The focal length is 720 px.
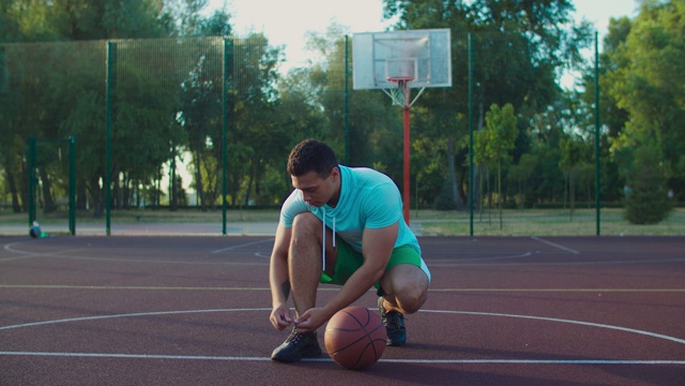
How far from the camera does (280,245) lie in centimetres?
423

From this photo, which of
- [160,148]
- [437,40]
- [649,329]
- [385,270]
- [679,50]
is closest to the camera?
[385,270]

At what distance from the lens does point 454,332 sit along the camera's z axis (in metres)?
4.95

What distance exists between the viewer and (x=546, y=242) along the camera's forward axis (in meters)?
14.6

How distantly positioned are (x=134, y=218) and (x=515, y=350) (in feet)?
59.5

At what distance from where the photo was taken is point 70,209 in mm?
17281

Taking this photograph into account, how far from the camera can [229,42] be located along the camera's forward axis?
659 inches

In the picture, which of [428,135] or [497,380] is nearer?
[497,380]

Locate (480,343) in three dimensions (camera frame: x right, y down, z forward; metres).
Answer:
(0.87, 0.95, 4.57)

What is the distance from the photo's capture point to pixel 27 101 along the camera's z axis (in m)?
20.6

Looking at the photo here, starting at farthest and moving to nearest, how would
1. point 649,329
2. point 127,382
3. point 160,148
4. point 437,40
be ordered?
point 160,148, point 437,40, point 649,329, point 127,382

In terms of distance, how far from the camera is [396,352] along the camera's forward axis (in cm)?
432

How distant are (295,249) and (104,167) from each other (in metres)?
18.6

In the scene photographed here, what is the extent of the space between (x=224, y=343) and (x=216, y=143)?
43.2 ft

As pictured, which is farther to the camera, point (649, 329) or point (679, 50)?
point (679, 50)

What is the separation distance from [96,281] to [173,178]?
14.3 metres

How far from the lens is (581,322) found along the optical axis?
5.37 metres

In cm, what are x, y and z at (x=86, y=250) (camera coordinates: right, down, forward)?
(-459, 103, 1290)

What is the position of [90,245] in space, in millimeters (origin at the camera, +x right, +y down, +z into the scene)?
(-5024, 1035, 14352)

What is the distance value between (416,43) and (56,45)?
9.44m

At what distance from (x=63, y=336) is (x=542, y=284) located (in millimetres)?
5014

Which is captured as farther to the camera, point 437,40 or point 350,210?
point 437,40

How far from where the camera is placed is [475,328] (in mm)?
5113
